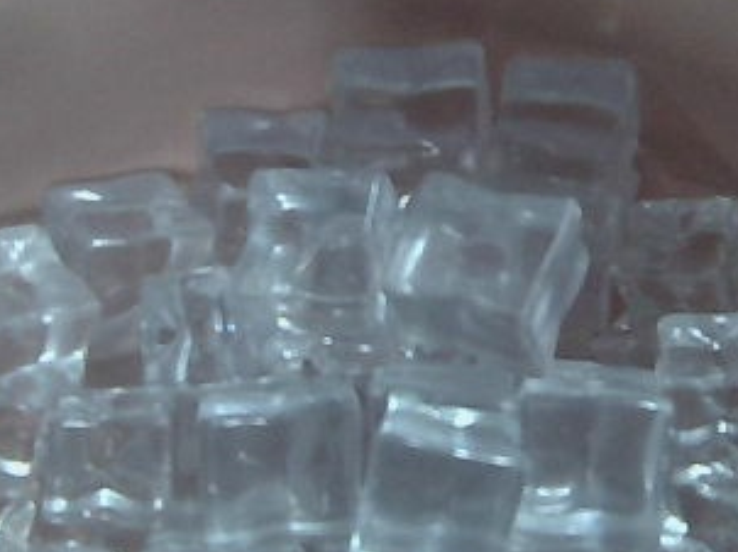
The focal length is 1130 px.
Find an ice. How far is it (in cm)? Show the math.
Pixel: (482, 277)
Edge pixels: (390, 256), (574, 295)
Size in pixels = √((574 − 390)² + (295 − 256)²) = 188 px
Physical size ≈ 2.9 cm
Depth = focal length × physical size / size in pixels = 1130 × 2.9 / 188 = 17.4 cm
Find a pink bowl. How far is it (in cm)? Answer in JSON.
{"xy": [64, 57], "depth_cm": 15.0}
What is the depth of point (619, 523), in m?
0.171
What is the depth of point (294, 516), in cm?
16.8
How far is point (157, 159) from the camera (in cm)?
18.7
